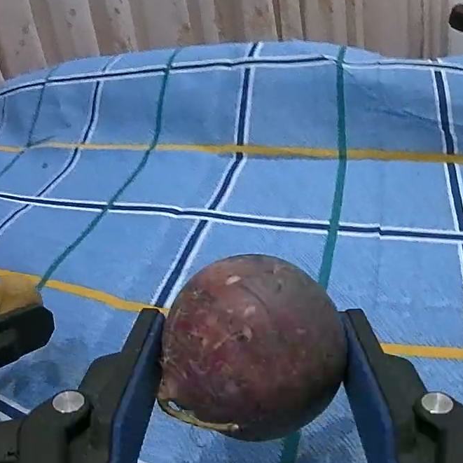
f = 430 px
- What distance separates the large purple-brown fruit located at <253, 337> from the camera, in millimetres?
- About 91 millimetres from the camera.
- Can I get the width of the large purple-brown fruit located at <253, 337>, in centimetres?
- Somewhere near 4.6 centimetres.
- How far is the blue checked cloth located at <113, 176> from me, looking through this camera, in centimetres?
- 32.7 centimetres, roughly.
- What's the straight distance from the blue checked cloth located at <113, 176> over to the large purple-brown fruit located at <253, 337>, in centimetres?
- approx 26.5 centimetres
